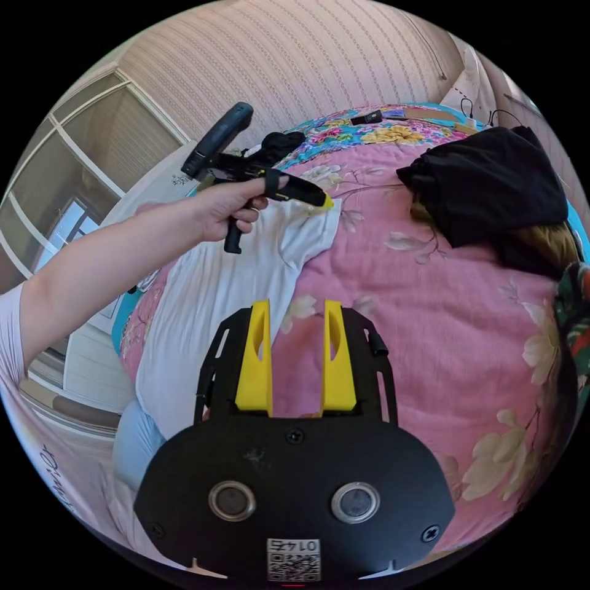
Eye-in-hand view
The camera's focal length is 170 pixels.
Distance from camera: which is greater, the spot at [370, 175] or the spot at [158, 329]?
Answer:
The spot at [158, 329].
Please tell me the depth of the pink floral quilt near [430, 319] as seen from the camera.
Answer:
4.8 in.
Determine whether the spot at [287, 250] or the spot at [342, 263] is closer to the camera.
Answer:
The spot at [342, 263].
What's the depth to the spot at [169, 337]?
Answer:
11.9 in.
